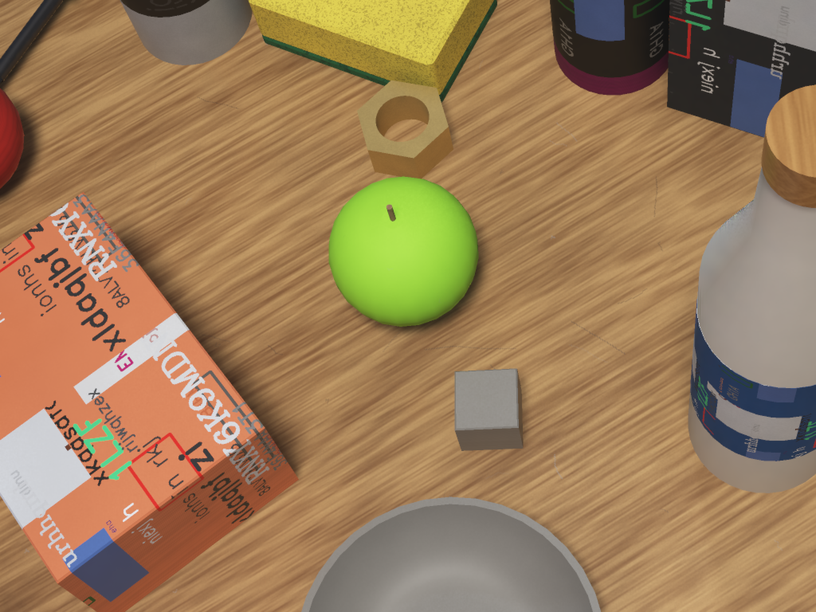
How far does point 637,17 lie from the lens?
63.9 centimetres

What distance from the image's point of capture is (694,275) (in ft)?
2.12

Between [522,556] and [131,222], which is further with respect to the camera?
[131,222]

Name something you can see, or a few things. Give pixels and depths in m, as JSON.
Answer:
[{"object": "nut", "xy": [398, 109], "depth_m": 0.694}]

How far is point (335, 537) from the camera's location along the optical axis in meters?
0.62

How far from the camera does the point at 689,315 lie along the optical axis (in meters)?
0.64

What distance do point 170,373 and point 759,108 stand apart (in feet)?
0.92

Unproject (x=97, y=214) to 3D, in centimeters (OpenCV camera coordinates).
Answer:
(-13.2, -3.9, 62.7)

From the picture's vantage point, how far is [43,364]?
0.60 m

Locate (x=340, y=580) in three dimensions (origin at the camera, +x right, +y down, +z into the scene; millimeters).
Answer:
(-27, 111, 594)

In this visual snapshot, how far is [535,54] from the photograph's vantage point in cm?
70.8

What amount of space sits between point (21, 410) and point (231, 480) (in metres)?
0.09

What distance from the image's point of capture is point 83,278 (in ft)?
2.02

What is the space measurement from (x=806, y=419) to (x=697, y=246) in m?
0.14

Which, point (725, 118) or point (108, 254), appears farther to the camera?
point (725, 118)

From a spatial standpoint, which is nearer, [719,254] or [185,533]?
[719,254]

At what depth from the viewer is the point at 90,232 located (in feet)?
2.05

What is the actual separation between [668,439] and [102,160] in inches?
11.97
